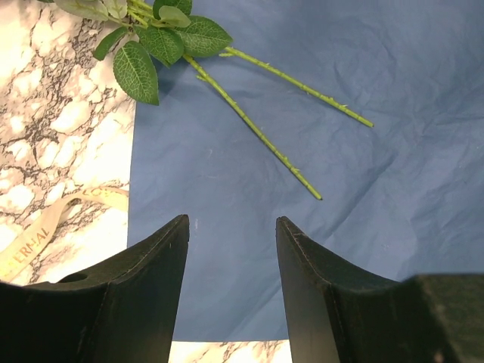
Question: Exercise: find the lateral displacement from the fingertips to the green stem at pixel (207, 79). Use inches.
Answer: Left: 1.2 inches

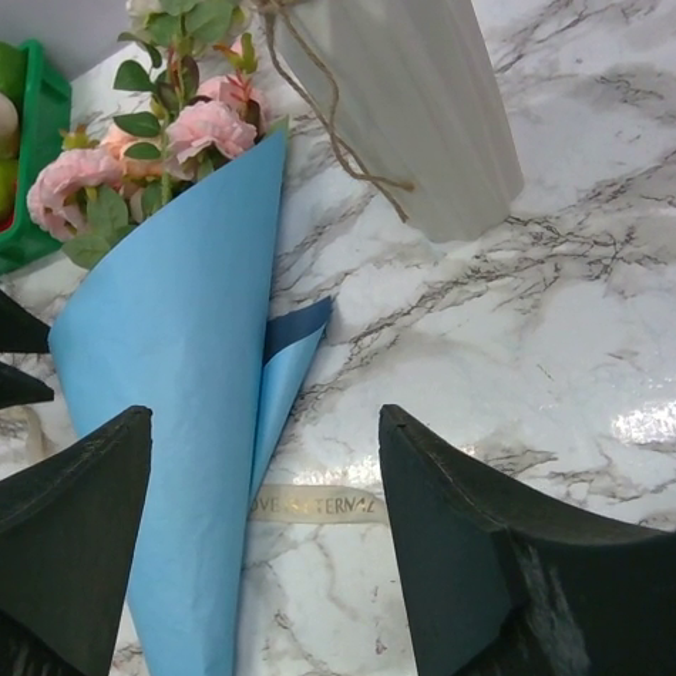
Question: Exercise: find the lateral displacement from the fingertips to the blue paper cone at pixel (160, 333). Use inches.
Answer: Left: 2.9 inches

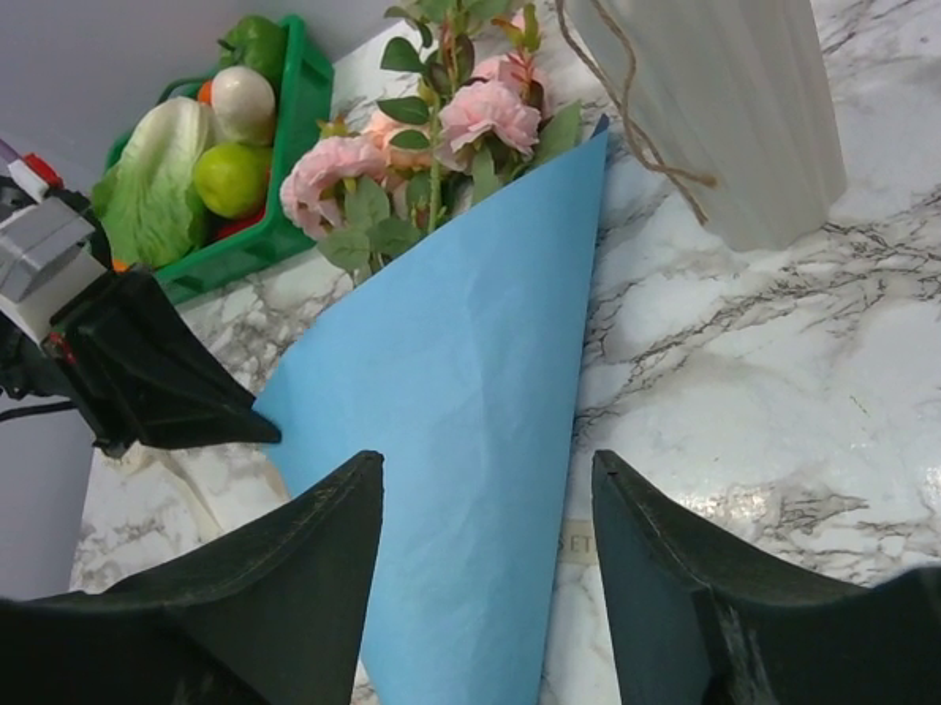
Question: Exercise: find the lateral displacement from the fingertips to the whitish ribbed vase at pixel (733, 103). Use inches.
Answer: Right: 3.7 inches

